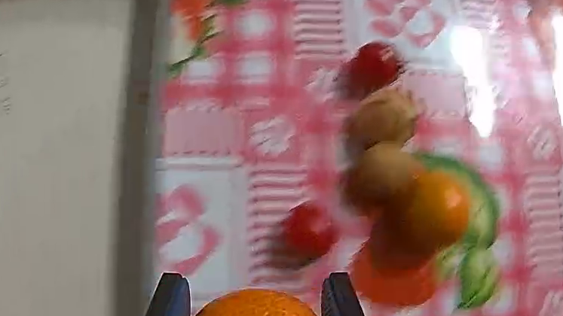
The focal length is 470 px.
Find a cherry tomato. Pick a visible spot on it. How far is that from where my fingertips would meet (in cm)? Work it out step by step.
Where the fingertips would meet: pixel (255, 286), depth ≈ 13.1 cm
Cherry tomato: pixel (311, 235), depth ≈ 20.2 cm
Ahead = object depth - fingertip depth = 20.2 - 13.1 = 7.1 cm
Right of the fingertips ≈ 2.5 cm
Down from the fingertips ≈ -0.4 cm
Distance = sqrt(ahead^2 + right^2 + down^2) = sqrt(7.1^2 + 2.5^2 + (-0.4)^2) = 7.5 cm
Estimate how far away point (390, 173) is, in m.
0.207
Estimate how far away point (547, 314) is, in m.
0.211
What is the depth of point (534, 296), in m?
0.214
